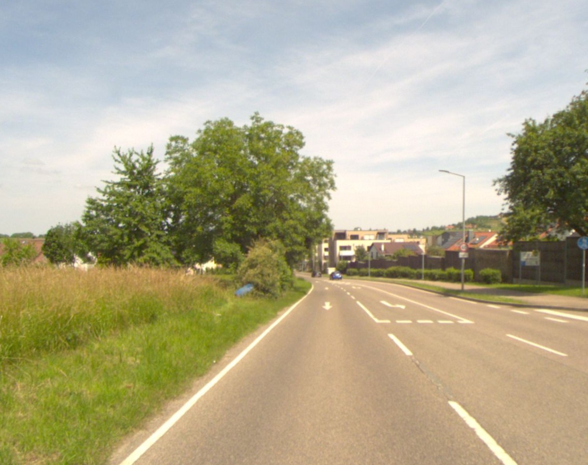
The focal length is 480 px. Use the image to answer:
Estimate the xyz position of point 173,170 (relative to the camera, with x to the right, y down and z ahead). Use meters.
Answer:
(-7.73, -3.99, 33.83)

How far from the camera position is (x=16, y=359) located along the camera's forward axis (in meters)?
6.44

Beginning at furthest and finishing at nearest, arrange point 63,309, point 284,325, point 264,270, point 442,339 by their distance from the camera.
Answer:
point 264,270 → point 284,325 → point 442,339 → point 63,309

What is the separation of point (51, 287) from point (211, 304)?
8579mm

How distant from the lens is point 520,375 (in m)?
7.12

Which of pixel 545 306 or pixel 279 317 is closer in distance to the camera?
pixel 279 317

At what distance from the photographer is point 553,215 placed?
82.9 feet

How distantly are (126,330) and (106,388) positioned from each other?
358 centimetres

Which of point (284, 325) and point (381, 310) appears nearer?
point (284, 325)

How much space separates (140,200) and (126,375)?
25986mm

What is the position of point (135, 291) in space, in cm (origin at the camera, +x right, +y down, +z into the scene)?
(-335, 132, 1085)

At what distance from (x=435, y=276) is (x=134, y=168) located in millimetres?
34575

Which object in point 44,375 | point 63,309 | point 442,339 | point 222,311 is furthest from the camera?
point 222,311

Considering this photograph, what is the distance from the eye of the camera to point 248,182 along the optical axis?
3186 centimetres

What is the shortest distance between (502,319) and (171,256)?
2013cm

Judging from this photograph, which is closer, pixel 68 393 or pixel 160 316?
pixel 68 393

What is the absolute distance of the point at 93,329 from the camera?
8.50 meters

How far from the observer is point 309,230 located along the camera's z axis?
3256 cm

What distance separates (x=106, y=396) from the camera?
613cm

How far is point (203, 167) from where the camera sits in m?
32.6

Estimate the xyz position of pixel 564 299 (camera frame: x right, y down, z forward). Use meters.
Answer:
(12.73, 3.13, 21.20)

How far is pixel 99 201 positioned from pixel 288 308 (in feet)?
57.3

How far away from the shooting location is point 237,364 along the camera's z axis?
9.07 metres
